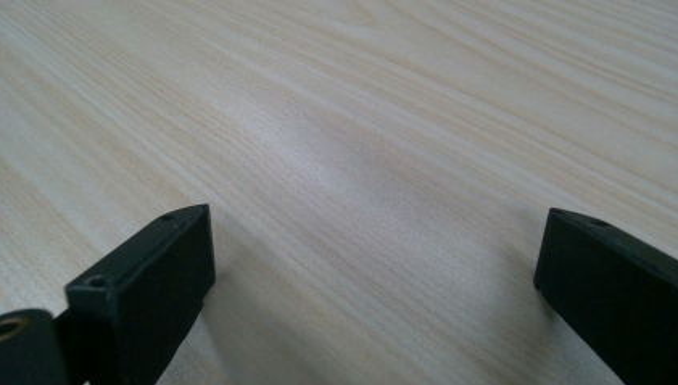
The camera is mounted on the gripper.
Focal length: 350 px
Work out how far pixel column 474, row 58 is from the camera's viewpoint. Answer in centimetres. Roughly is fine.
14 cm.

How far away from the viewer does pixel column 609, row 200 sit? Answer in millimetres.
112 mm.

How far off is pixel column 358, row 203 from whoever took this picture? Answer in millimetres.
112 mm.

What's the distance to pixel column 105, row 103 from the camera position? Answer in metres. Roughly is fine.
0.13 m.

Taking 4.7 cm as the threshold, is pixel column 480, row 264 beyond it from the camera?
Yes.

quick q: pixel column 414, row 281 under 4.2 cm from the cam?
No.

